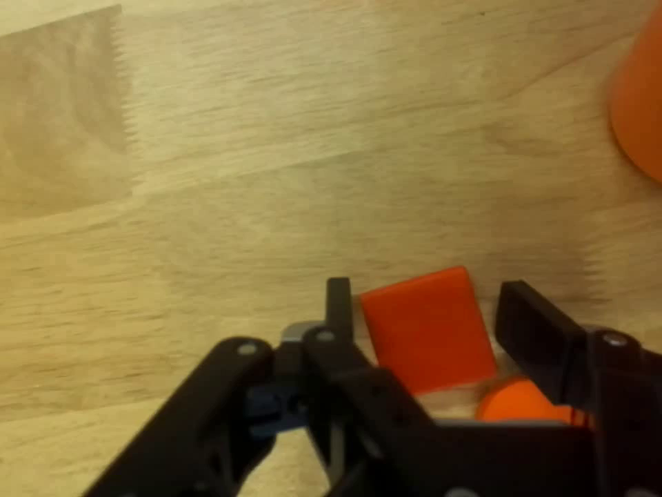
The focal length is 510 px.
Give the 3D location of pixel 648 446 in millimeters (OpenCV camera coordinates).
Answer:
(50, 31, 80)

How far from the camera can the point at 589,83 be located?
6.63 inches

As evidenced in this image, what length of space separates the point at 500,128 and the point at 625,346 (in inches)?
3.29

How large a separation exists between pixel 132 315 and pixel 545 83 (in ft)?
0.552

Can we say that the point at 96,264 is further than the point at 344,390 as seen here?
Yes

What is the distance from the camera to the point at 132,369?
0.188m

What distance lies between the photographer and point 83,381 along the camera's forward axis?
0.191 metres

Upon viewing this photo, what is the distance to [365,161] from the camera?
0.179 meters

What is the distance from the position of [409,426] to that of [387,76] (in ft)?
0.429

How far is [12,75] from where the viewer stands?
204mm

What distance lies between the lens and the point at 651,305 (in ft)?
0.530

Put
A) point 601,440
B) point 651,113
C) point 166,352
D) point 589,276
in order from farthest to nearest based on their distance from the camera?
1. point 166,352
2. point 589,276
3. point 651,113
4. point 601,440

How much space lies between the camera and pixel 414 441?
8.1 cm

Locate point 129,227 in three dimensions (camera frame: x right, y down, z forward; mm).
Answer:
(-76, -8, 192)

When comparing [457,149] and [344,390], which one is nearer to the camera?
[344,390]

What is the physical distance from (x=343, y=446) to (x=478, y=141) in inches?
4.52

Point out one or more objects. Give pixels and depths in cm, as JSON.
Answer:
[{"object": "red-orange cube", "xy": [431, 334], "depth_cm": 14.4}]

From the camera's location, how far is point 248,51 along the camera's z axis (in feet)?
0.618
